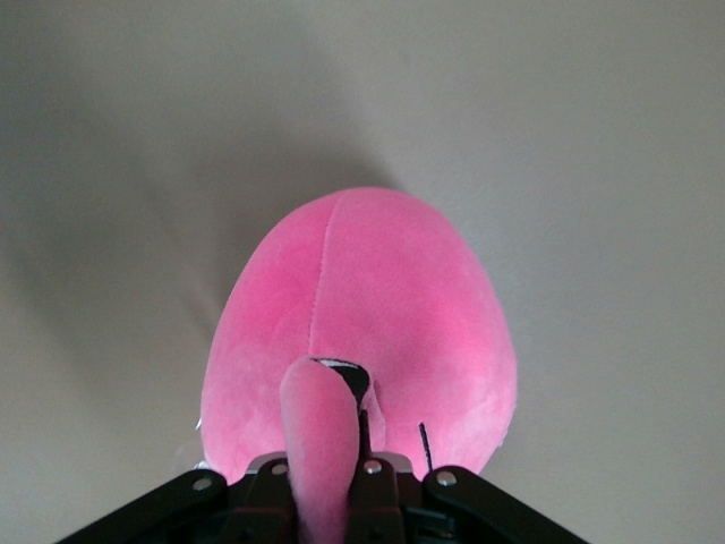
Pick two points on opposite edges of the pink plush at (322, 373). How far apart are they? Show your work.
True span ≈ 13.7 cm
Edges: (202, 436), (491, 286)
Span in the image = sqrt((491 - 202)^2 + (436 - 286)^2) = 326 px
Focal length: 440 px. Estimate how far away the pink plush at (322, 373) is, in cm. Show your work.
Depth = focal length * true span / span in the image = 440 * 13.7 / 326 = 18.5 cm
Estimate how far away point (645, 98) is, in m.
0.289
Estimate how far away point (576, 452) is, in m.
0.327
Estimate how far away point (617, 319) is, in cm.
31.1
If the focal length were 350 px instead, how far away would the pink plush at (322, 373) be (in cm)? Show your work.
Depth = focal length * true span / span in the image = 350 * 13.7 / 326 = 14.7 cm
